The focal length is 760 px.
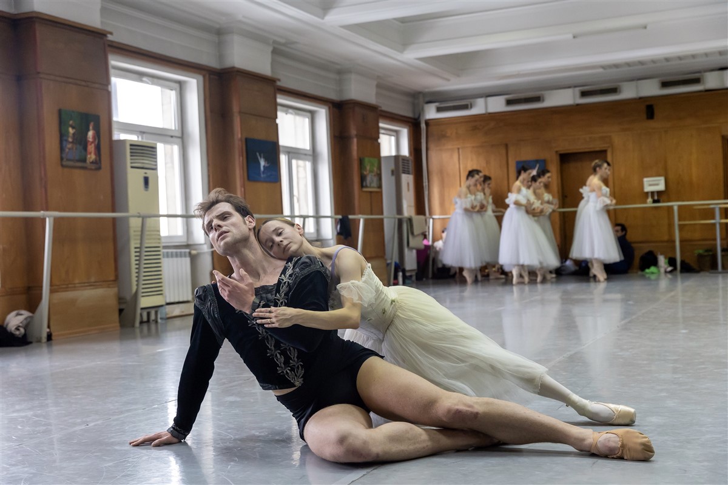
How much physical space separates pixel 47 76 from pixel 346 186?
567cm

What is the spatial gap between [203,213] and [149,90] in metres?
6.19

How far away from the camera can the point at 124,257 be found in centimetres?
731

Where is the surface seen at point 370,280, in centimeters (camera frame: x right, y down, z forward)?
(2, 12, 246)

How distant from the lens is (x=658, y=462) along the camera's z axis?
6.95 feet

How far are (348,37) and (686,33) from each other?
479 centimetres

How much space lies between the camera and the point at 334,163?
1130cm

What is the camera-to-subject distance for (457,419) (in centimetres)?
222

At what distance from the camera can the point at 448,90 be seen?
1361 centimetres

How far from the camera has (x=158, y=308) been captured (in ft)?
24.8

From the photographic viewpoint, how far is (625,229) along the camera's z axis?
39.3 ft

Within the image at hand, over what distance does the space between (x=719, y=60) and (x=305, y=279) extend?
11.6 meters

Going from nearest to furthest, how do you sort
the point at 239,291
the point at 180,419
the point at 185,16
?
the point at 239,291
the point at 180,419
the point at 185,16

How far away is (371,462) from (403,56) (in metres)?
9.00

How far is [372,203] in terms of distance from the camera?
1188cm

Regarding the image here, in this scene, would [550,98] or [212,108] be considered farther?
[550,98]

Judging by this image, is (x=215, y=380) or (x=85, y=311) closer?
(x=215, y=380)

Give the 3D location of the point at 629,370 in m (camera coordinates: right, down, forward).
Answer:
(1.25, 0.60, 3.59)

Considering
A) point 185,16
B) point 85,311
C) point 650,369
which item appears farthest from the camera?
point 185,16

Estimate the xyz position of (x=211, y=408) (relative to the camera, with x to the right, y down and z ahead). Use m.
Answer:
(-0.65, 0.71, 3.23)

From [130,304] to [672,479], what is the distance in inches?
237

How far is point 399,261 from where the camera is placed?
1245 centimetres

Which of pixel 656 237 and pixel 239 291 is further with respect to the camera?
pixel 656 237
